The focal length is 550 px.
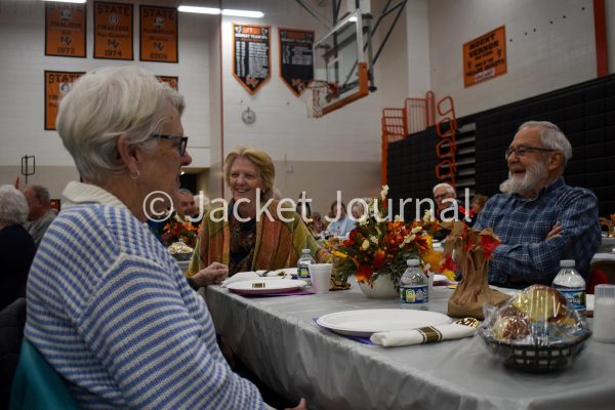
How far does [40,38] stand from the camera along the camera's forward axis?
10.4 meters

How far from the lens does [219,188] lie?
10.5 meters

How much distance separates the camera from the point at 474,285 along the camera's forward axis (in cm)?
147

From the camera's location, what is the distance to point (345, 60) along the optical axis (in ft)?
28.1

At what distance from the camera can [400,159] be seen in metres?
10.6

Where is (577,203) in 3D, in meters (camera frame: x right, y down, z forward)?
(1.15, -0.01, 2.32)

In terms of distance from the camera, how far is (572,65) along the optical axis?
7.48 metres

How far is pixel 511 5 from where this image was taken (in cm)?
859

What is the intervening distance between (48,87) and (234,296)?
989cm

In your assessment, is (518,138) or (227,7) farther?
(227,7)

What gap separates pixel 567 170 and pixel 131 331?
709 cm

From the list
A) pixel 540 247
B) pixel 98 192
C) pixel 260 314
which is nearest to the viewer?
pixel 98 192

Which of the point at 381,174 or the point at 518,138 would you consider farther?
the point at 381,174

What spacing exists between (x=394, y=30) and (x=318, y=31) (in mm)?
1561

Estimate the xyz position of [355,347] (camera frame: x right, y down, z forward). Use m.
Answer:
(0.10, 0.31, 1.18)

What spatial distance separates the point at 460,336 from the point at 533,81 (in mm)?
7890

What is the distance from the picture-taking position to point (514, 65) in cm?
856

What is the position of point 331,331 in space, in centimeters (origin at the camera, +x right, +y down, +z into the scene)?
(6, 31, 133)

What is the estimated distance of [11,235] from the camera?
117 inches

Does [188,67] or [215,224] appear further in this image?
[188,67]

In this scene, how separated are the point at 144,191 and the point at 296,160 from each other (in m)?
9.89

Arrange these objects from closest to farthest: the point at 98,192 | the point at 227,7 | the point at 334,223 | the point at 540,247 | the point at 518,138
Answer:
the point at 98,192 < the point at 540,247 < the point at 518,138 < the point at 334,223 < the point at 227,7

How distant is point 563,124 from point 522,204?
16.1ft
